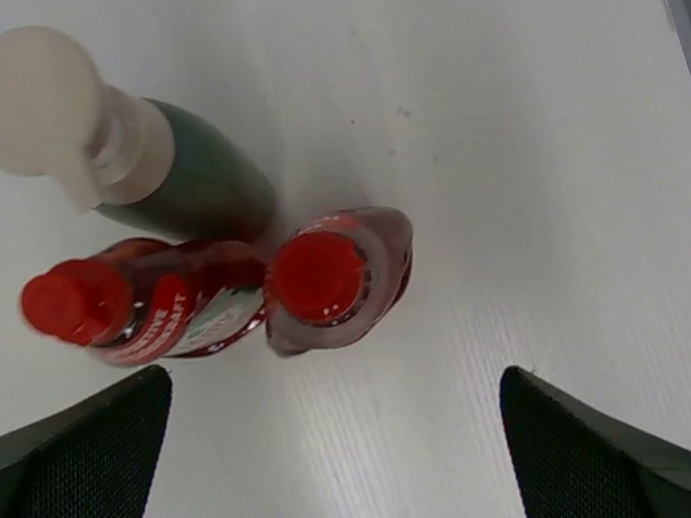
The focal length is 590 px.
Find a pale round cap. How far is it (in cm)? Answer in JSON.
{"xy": [32, 102], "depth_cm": 18.5}
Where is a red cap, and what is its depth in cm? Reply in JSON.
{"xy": [319, 268], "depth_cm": 18.1}
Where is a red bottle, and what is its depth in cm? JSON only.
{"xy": [142, 301], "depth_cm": 21.4}
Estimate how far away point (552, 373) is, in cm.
37.6
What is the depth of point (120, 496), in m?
0.121
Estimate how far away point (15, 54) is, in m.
0.185
